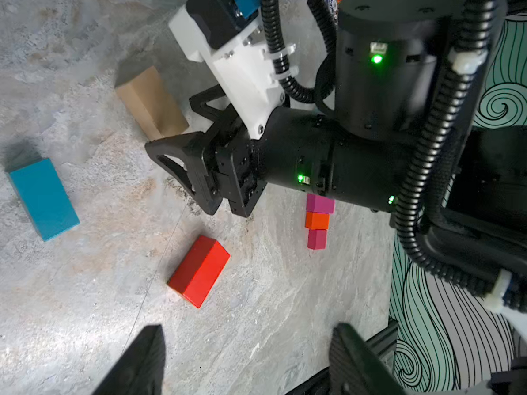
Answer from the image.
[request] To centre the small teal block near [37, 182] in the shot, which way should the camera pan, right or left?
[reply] Left
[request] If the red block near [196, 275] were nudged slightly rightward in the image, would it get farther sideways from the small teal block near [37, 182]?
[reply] Yes
